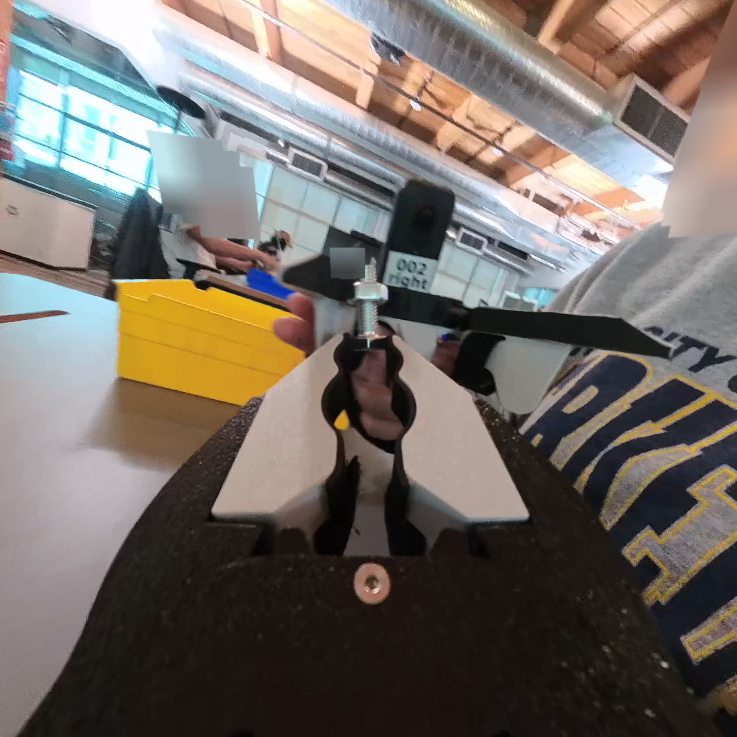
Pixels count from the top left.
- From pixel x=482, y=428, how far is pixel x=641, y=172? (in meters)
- The straight-line distance between pixel x=482, y=428 and pixel x=641, y=172 is 3.82 meters.
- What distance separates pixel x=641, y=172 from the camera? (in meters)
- Measured from the camera, pixel x=641, y=172 is 2.63 meters away.
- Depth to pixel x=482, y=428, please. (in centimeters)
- The camera sees pixel x=482, y=428 at a depth of 8 centimeters.
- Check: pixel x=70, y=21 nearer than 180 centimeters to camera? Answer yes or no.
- no
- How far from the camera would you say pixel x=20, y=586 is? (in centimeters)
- Pixel x=20, y=586 has a depth from the camera of 14 centimeters.
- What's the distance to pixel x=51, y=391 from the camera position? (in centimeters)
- Seen from the camera, pixel x=51, y=391 lies at a depth of 28 centimeters.
